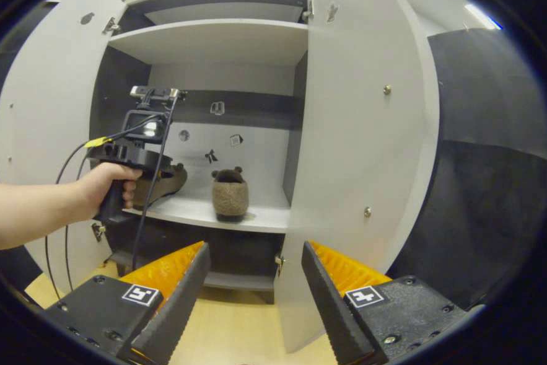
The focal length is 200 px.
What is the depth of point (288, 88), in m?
0.58
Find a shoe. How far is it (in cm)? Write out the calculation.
Position in the image: (231, 189)
Edge pixels: (212, 195), (248, 193)
Span in the image = sqrt((248 - 212)**2 + (195 - 193)**2) = 36 px
Real span ~ 6.7 cm
Depth = focal length * real span / span in the image = 200 * 6.7 / 36 = 37.2 cm
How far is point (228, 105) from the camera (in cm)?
59.7
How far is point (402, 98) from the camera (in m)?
0.10
